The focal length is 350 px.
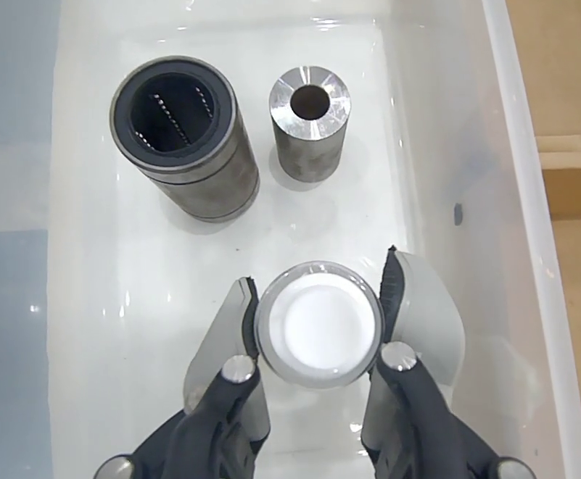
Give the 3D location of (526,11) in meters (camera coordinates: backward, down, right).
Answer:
(-0.230, -0.160, 0.163)

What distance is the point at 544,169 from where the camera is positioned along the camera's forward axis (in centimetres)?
13.6

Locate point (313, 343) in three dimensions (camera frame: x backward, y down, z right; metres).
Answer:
(-0.096, 0.029, 0.006)

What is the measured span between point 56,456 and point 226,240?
0.450 ft

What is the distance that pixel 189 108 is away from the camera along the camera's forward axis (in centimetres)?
17.5

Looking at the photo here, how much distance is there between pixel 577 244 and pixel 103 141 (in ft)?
0.972

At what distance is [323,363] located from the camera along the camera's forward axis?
94mm

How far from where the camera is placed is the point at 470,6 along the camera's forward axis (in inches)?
5.19

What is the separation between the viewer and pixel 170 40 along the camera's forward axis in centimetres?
24.1

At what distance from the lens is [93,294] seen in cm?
20.5

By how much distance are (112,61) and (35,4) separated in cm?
6.3

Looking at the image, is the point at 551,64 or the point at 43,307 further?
the point at 551,64

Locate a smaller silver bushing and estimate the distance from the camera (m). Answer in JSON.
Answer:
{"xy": [308, 125], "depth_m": 0.166}

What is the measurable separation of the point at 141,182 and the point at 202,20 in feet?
0.363

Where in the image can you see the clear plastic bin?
(510, 128)

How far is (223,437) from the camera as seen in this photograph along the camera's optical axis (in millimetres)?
71

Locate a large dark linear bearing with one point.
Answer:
(188, 141)

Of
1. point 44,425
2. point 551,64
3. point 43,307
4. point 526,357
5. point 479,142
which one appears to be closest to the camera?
point 526,357

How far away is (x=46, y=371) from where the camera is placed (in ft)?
0.598

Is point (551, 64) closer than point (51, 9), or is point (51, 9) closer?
point (51, 9)
